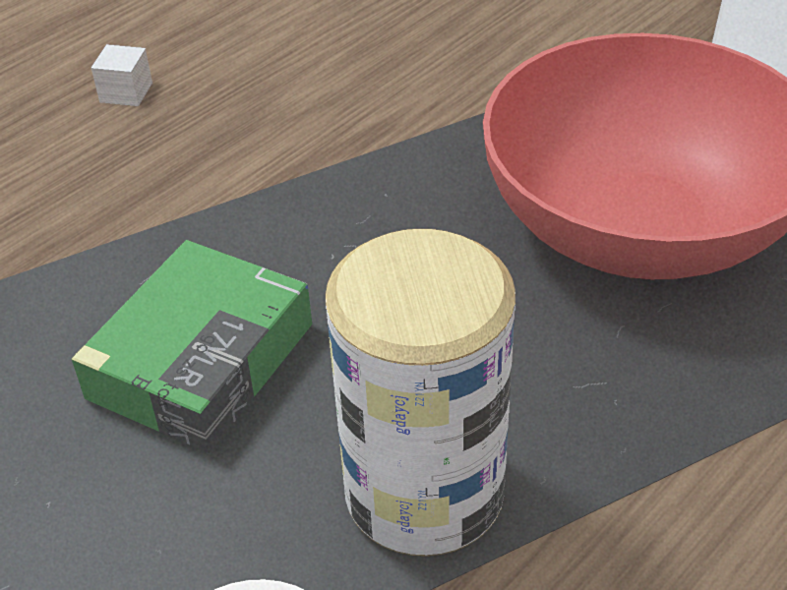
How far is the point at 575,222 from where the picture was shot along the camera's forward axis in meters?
0.529

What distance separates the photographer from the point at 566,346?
0.556m

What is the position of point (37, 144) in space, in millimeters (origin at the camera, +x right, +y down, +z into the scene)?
(-202, -86, 680)

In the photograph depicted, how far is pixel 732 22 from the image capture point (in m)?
0.724

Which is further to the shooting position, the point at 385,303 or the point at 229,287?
the point at 229,287

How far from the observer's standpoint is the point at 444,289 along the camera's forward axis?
1.350 feet

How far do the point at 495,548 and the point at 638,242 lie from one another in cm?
14.7

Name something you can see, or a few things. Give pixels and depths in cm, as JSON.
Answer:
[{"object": "can", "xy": [422, 386], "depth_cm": 40.1}, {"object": "bowl", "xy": [643, 152], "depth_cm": 64.5}]

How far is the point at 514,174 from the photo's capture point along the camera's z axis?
60.9 cm

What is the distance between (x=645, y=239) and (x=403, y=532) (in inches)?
6.57

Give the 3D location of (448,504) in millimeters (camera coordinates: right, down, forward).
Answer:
(21, 79, 451)

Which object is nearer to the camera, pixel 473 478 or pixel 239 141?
pixel 473 478

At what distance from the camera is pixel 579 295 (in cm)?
57.9

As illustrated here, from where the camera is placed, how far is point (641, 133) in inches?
25.48

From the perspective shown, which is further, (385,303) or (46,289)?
(46,289)

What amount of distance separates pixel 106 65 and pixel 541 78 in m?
0.252

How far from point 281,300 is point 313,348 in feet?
0.103

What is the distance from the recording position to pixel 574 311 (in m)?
0.572
